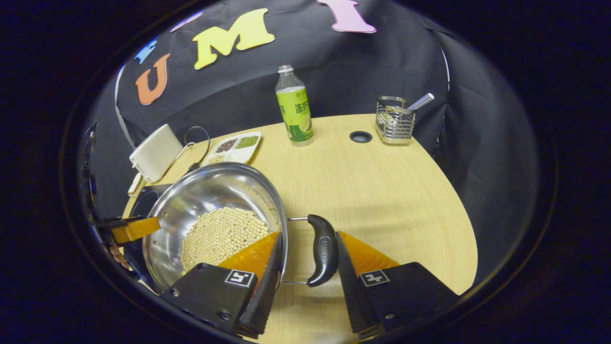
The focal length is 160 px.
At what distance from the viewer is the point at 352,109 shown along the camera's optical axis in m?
0.569

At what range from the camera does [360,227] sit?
0.195m

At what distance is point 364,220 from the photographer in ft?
0.659

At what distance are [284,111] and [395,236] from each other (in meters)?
0.328

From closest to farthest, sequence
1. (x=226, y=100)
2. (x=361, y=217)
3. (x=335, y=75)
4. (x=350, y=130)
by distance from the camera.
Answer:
(x=361, y=217), (x=350, y=130), (x=335, y=75), (x=226, y=100)

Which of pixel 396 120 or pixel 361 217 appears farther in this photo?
pixel 396 120

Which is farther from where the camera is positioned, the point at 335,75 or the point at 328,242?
the point at 335,75

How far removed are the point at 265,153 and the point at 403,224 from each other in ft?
1.133

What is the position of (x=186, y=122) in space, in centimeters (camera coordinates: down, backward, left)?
(-30.9, -54.7, 59.9)

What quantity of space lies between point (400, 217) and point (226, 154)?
1.400ft

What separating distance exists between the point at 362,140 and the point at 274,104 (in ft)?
1.331

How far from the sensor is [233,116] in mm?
575

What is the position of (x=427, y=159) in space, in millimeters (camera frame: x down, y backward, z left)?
(-42, -259, -266)

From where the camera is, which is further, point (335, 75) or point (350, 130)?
point (335, 75)

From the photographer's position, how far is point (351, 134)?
369 millimetres

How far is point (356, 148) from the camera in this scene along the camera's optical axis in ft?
1.071

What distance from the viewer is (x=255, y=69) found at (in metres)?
0.427

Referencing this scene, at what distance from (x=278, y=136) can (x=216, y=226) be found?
31.9 cm

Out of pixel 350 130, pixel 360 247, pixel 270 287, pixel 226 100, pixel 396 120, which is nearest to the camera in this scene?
pixel 270 287

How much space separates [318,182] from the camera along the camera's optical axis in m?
0.272

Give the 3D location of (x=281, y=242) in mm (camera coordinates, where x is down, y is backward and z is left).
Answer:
(67, -125, 22)

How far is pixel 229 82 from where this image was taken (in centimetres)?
45.4

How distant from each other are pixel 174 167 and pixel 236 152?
1.074 feet
